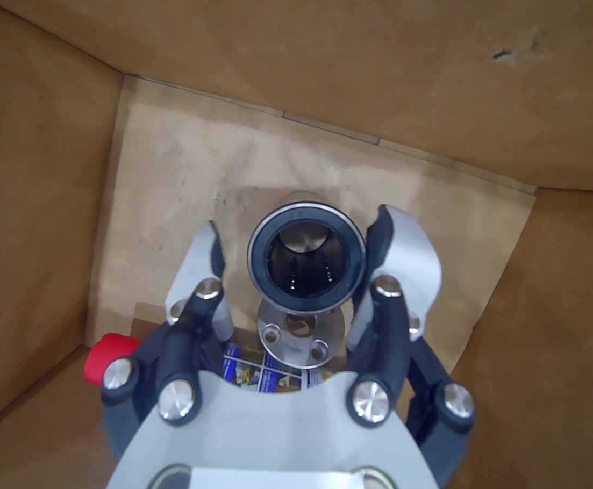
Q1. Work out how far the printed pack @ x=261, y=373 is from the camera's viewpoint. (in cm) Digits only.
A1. 15.8

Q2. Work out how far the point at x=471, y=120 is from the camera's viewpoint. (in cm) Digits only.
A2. 9.3

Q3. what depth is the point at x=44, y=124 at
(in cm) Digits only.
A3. 11.3

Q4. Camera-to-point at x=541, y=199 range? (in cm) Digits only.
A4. 16.3

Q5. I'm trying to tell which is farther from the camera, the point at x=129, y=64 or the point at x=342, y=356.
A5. point at x=342, y=356

